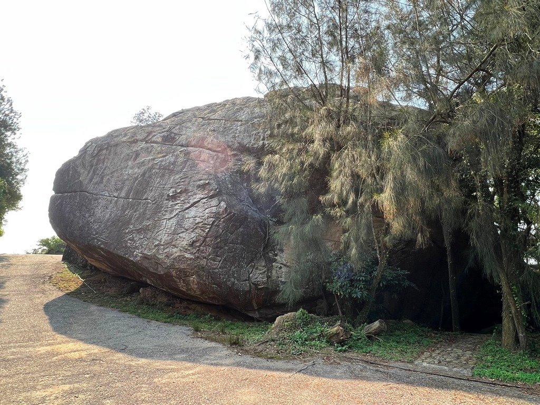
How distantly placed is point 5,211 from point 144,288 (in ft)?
41.5

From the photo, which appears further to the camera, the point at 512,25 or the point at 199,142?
the point at 199,142

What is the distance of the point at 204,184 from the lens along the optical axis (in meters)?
9.52

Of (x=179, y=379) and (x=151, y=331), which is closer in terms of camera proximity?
(x=179, y=379)

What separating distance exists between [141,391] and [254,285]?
4.50 m

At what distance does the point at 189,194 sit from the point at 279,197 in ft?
7.59

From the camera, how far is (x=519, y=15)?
199 inches

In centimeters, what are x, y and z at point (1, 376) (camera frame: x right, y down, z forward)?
(-343, 222, 499)

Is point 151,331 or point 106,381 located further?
point 151,331

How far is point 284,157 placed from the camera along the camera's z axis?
329 inches

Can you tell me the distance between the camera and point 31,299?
9578 mm

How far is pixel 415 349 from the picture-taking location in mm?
7230

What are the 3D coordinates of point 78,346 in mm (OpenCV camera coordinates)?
(-3153, 2370, 6445)

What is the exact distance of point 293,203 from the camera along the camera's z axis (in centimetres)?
828

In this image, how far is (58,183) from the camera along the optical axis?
11047 mm

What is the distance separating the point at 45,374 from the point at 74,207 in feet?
20.1

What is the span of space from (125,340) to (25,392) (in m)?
2.45

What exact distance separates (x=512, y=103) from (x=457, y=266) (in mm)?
6504

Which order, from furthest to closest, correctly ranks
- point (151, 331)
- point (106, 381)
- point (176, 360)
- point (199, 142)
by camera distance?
1. point (199, 142)
2. point (151, 331)
3. point (176, 360)
4. point (106, 381)

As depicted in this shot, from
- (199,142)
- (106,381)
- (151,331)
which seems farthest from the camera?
(199,142)

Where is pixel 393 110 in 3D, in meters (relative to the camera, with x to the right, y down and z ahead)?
(2.31, -1.73, 7.33)

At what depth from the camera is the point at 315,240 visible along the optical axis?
26.1ft

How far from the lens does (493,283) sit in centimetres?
911
